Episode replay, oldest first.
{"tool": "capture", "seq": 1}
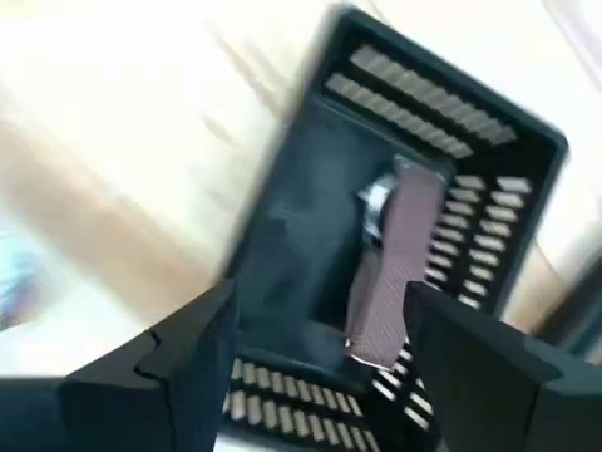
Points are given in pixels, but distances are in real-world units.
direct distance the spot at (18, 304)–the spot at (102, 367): 14.0 cm
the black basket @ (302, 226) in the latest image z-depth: 19.6 cm
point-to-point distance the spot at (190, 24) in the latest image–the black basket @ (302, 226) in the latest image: 10.3 cm
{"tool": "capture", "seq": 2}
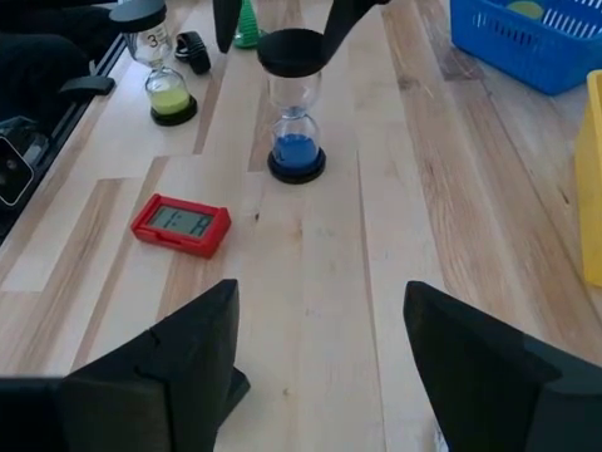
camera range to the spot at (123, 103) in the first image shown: 17.2 cm
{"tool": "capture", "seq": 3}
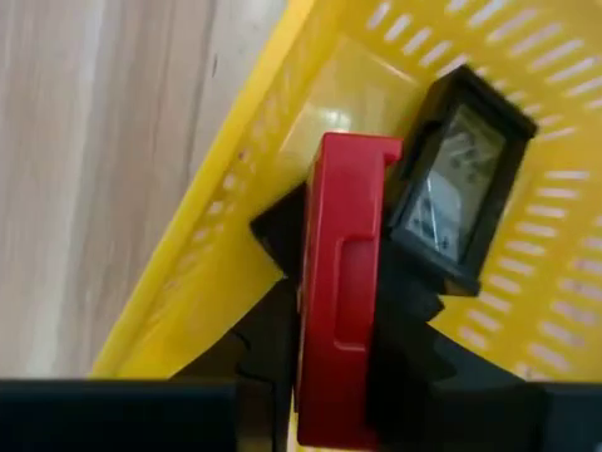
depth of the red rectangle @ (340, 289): 7.9 cm
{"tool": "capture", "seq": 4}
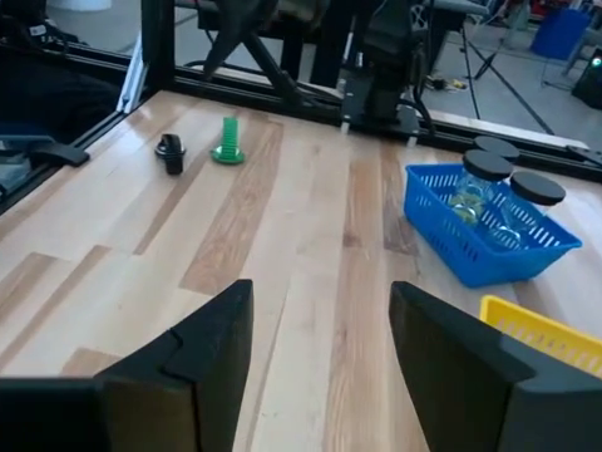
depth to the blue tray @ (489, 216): 43.9 cm
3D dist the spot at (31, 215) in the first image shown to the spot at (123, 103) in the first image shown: 6.1 cm
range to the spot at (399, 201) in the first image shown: 18.6 cm
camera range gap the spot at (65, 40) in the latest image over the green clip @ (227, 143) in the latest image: 18.1 cm
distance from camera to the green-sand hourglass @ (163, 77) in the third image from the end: 36.6 cm
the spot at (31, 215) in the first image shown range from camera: 16.5 cm
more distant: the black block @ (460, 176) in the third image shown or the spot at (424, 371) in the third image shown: the black block @ (460, 176) in the third image shown
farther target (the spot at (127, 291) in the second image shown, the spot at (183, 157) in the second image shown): the spot at (183, 157) in the second image shown
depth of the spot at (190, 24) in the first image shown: 17.7 cm
